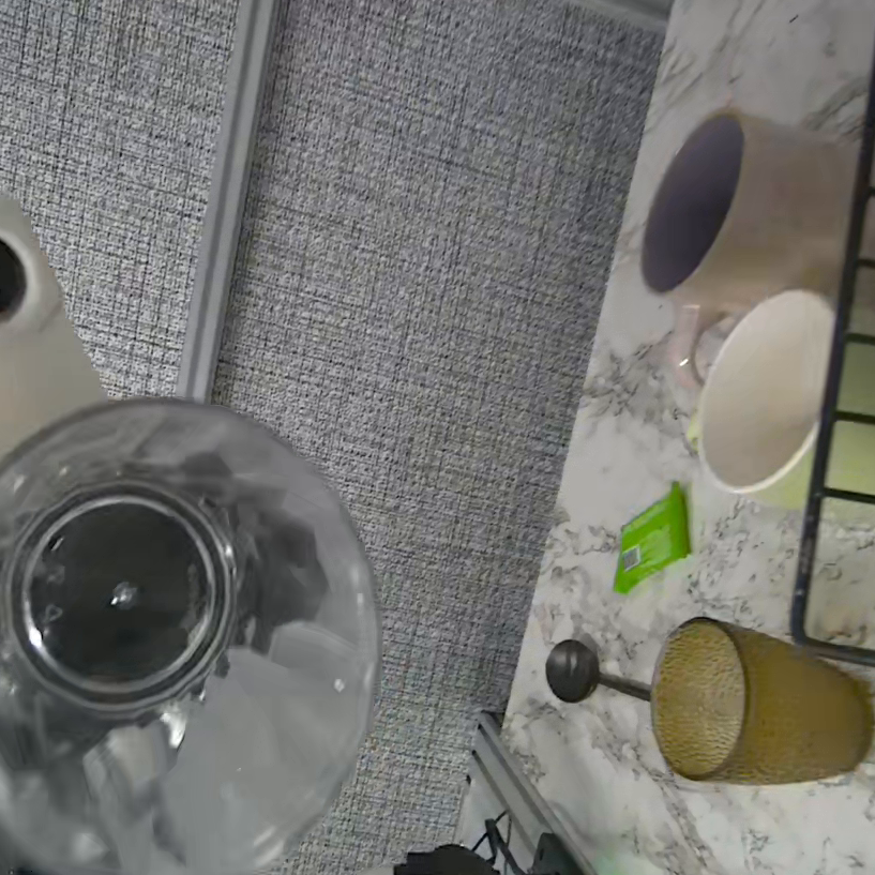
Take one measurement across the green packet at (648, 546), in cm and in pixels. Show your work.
Real size ≈ 7.3 cm
Opposite edges: (616, 575), (687, 513)
Size in the image = √((687 - 616)² + (575 - 513)²) = 94 px
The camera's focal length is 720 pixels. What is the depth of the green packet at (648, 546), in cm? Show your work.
Depth = focal length × real size / size in the image = 720 × 7.3 / 94 = 55.9 cm
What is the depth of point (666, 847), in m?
0.471
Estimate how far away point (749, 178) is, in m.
0.329
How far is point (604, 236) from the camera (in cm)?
78.0
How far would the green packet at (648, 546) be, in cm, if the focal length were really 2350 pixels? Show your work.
Depth = focal length × real size / size in the image = 2350 × 7.3 / 94 = 182.5 cm
